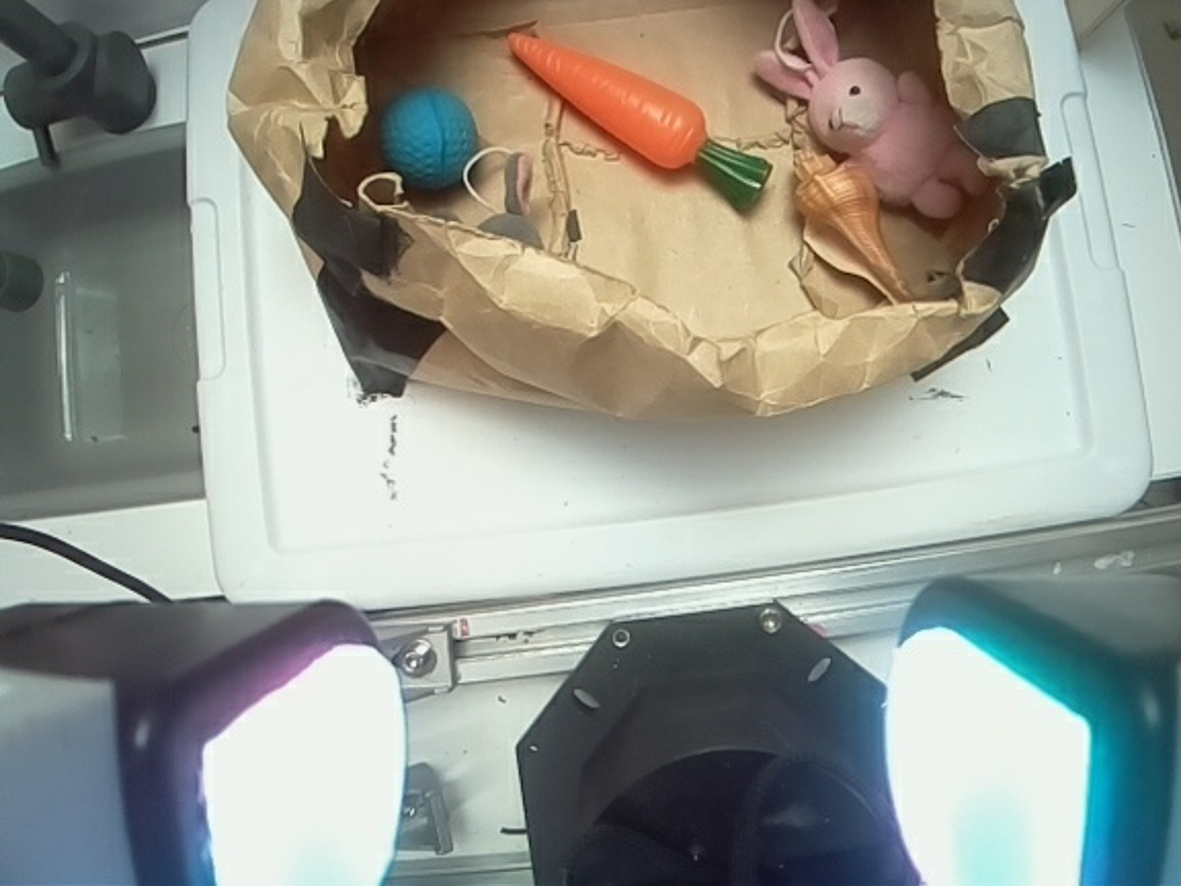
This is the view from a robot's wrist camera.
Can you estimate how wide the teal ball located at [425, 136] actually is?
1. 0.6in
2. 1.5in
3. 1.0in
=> 2
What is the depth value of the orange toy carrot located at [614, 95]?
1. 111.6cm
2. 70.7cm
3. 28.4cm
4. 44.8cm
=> 3
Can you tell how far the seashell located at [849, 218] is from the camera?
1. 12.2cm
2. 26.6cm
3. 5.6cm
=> 2
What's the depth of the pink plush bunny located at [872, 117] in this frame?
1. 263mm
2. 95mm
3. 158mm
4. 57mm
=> 1
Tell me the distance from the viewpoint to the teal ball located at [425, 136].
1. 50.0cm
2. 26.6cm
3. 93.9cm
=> 2
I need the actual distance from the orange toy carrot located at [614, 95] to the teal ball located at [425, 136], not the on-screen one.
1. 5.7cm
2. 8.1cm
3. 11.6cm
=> 2
